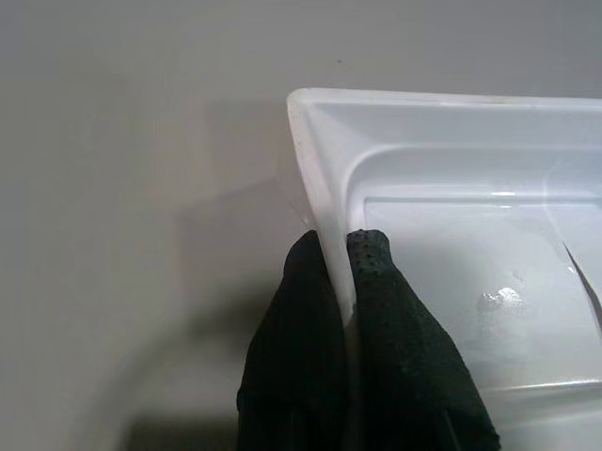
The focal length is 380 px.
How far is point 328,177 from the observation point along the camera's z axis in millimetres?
89

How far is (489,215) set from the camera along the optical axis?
0.130m

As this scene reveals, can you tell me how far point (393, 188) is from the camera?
0.122 meters

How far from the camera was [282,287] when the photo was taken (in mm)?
70

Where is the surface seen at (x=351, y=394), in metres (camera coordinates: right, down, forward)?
(0.009, 0.028, 0.065)

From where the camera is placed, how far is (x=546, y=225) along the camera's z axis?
0.438ft

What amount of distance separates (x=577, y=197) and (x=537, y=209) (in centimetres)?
1.7

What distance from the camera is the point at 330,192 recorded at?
0.086m

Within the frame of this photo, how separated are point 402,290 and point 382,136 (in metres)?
0.056

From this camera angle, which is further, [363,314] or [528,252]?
[528,252]

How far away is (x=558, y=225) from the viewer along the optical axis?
13.5 centimetres

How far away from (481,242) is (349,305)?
73 mm

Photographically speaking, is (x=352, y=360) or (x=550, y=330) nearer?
(x=352, y=360)

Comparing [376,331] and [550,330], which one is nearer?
[376,331]

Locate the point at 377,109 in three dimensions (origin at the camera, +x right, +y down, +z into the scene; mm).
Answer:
(21, -32, 103)

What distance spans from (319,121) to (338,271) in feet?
0.145

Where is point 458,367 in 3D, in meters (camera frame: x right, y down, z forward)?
(0.025, 0.022, 0.061)

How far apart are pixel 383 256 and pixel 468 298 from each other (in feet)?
0.177

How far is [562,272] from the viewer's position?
0.411 feet

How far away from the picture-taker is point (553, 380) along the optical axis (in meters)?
0.107
